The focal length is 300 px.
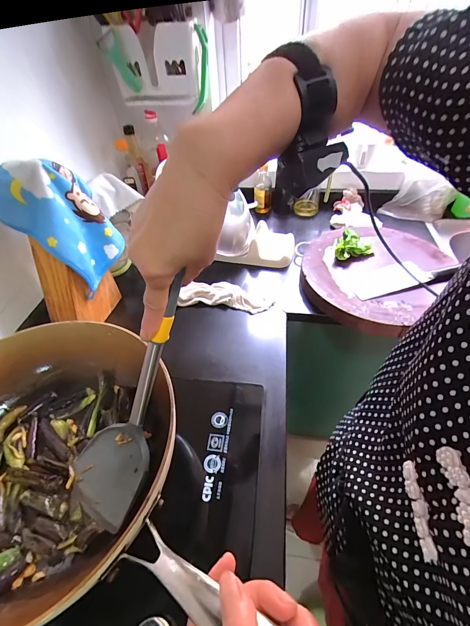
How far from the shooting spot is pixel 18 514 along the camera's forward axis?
0.34 metres

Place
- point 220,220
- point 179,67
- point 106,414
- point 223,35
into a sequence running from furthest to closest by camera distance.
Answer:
point 223,35, point 179,67, point 106,414, point 220,220

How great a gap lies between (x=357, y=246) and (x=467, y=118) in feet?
1.77

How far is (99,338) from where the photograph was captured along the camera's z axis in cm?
42.4

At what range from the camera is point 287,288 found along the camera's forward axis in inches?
33.64

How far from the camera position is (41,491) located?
35.3 centimetres

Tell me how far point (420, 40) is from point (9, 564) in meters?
0.58

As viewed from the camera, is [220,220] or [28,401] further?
[28,401]

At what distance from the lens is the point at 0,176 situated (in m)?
0.48

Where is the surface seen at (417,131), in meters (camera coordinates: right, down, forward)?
(0.140, -0.140, 0.228)

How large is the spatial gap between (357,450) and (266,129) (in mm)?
310

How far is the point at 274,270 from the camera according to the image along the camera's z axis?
78.1cm

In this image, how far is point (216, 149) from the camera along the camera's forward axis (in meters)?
0.21

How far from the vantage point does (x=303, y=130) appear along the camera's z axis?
0.807 ft

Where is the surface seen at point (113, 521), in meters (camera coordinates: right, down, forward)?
(-0.129, 0.222, 0.316)

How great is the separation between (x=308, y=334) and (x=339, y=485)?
0.46 m

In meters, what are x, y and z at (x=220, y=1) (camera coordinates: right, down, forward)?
(-0.037, -0.786, 0.749)

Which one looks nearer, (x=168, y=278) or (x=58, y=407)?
(x=168, y=278)

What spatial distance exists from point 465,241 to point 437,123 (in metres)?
0.80

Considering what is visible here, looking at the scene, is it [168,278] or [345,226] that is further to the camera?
[345,226]

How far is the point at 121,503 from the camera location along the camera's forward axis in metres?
0.32

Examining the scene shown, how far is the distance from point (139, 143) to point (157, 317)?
0.85m

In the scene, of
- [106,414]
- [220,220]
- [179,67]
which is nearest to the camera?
[220,220]
